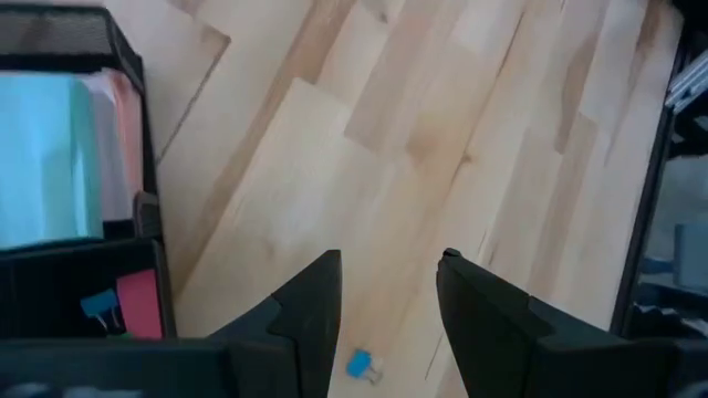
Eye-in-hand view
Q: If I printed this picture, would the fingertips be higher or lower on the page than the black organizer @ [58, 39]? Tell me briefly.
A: In the picture, the fingertips appear lower than the black organizer @ [58, 39].
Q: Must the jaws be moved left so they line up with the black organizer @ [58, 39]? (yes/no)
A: yes
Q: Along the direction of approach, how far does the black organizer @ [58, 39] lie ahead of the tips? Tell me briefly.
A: The gripper's remaining advance to be level with the black organizer @ [58, 39] is 83 mm.
